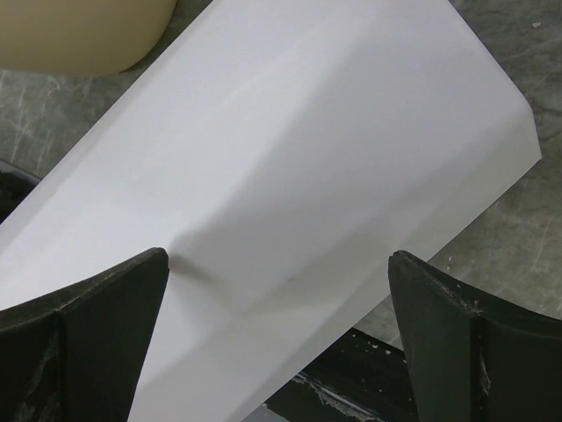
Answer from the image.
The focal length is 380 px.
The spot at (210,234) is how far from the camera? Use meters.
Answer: 0.147 m or so.
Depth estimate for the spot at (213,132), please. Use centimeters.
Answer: That's 14.5 cm.
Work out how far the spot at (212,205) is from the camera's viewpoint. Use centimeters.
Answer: Roughly 14.4 cm from the viewpoint.
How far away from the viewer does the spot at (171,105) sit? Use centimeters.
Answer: Its depth is about 15.8 cm.
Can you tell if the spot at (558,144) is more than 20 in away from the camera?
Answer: no
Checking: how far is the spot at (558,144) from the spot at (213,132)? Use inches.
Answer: Just about 8.8 in.
